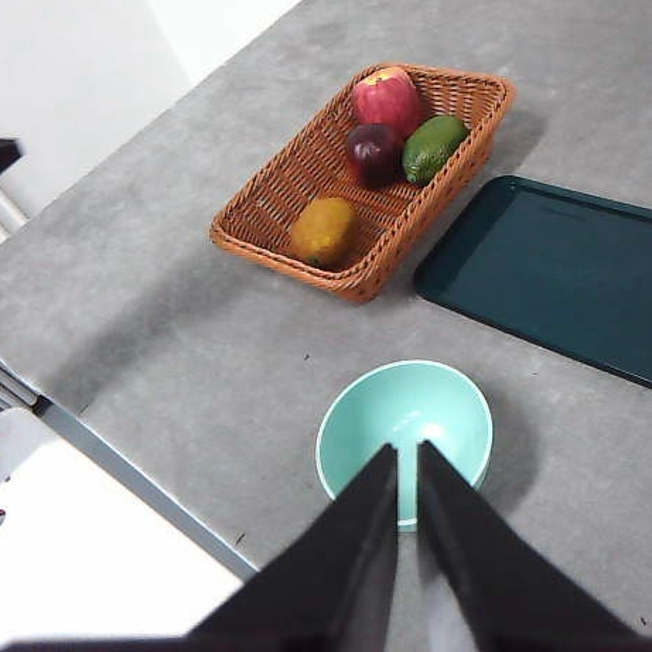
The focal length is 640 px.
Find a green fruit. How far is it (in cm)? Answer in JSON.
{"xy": [434, 146], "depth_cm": 59.5}
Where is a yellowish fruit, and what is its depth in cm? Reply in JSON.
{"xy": [324, 231], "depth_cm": 57.2}
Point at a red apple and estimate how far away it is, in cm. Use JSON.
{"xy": [386, 101], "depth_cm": 64.0}
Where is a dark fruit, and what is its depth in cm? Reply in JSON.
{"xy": [372, 152], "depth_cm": 61.1}
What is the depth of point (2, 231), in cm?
133.7
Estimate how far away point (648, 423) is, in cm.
43.9
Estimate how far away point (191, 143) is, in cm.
81.2
